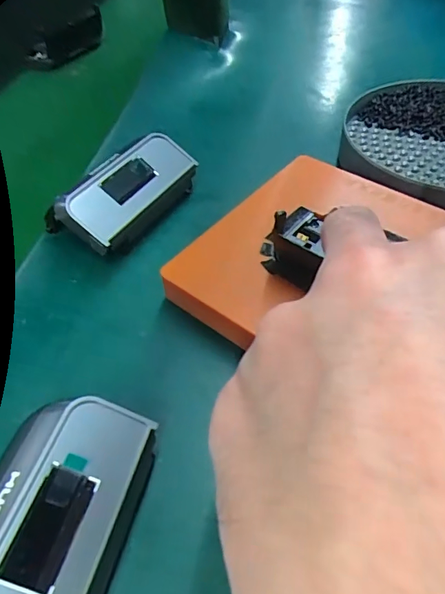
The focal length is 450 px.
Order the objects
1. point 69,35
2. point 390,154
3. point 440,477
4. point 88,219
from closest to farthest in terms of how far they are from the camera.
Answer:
point 440,477
point 88,219
point 390,154
point 69,35

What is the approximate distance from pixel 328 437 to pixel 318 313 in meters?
0.03

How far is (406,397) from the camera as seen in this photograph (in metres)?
0.07

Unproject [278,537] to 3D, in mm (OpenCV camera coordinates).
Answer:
(8, 36, 67)

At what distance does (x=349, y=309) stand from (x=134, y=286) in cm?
13.8

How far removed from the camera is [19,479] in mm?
125

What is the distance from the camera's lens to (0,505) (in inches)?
4.76

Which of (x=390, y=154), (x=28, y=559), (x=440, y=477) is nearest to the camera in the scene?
(x=440, y=477)

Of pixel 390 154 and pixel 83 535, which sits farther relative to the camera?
pixel 390 154

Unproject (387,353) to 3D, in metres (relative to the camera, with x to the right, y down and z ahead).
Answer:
(0.028, 0.010, 0.076)

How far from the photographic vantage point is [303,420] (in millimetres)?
76

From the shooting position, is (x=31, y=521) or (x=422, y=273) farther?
(x=31, y=521)

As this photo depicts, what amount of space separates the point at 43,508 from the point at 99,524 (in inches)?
0.64

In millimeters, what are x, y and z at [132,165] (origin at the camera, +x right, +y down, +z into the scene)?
(-45, -67, 225)

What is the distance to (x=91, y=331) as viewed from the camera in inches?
7.54

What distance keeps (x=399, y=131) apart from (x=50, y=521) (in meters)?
0.26

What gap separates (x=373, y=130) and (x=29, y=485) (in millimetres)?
253

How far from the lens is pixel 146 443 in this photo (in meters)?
0.14

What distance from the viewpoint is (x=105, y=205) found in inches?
8.25

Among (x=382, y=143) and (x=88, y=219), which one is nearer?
(x=88, y=219)

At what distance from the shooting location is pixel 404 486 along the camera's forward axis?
0.06 metres

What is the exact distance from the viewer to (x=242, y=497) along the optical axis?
0.259 ft

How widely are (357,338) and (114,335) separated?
131 millimetres
